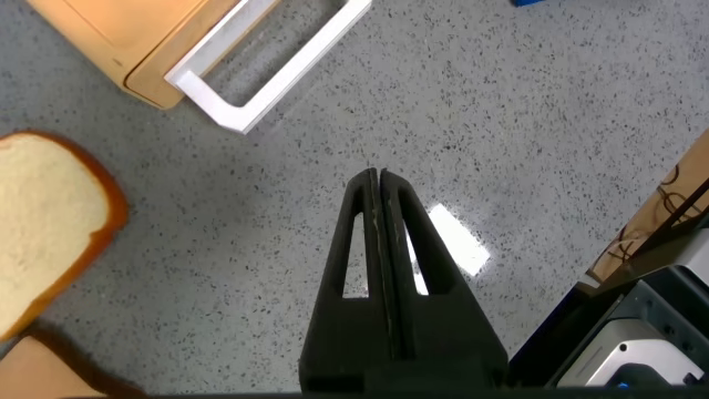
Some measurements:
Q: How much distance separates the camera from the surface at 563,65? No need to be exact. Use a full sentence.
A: Relative to the camera, the surface at 563,65 sits at a depth of 0.31 metres.
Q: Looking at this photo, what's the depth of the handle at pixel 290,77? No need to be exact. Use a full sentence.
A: Along the camera's viewing axis, the handle at pixel 290,77 is 0.25 metres out.
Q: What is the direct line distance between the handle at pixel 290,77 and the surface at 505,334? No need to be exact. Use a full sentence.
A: The 3D distance between the handle at pixel 290,77 and the surface at 505,334 comes to 0.28 metres.
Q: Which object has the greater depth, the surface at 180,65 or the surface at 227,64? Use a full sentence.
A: Looking at the surface at 180,65 and the surface at 227,64, the one further back is the surface at 227,64.
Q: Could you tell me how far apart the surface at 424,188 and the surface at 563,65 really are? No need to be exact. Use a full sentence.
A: A string stretched from the surface at 424,188 to the surface at 563,65 would measure 0.17 metres.
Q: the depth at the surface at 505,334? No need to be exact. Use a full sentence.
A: From the viewpoint of this photo, the surface at 505,334 is 0.31 metres away.
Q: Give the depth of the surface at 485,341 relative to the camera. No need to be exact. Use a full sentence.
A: From the look of it, the surface at 485,341 is 0.07 metres from the camera.
